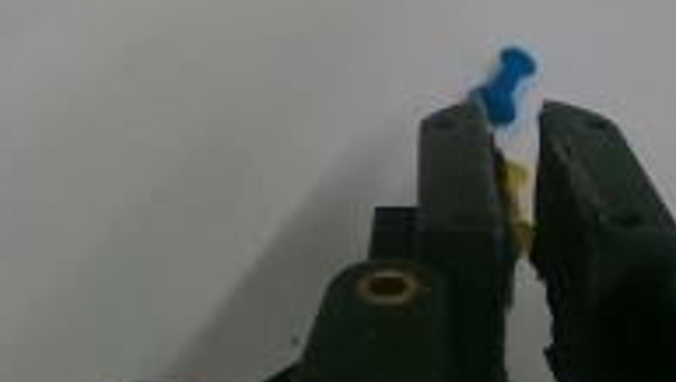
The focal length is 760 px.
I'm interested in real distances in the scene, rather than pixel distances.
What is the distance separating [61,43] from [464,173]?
8.0cm

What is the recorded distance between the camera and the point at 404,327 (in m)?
0.068

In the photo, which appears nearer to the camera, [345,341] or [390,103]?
[345,341]

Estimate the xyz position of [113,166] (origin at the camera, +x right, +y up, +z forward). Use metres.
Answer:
(-0.035, 0.004, 0.126)

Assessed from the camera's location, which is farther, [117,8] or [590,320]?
[117,8]

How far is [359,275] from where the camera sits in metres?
0.077

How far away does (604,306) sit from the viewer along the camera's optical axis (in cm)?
7.6

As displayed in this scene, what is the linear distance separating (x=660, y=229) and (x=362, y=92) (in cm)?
6.9

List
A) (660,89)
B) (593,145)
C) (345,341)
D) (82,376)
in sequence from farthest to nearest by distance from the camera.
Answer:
1. (660,89)
2. (82,376)
3. (593,145)
4. (345,341)

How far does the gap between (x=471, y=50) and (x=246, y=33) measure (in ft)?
0.134

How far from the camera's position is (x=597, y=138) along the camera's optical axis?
9.2 centimetres

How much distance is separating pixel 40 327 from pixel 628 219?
8.4cm

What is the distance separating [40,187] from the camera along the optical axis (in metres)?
0.124

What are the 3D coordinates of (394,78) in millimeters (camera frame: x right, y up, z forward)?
(10, 20, 135)

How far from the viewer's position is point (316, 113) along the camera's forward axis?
0.131 m

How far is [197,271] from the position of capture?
12.0cm

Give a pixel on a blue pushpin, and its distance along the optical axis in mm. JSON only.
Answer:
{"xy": [502, 82], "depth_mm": 132}

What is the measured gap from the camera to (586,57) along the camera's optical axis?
13.9cm
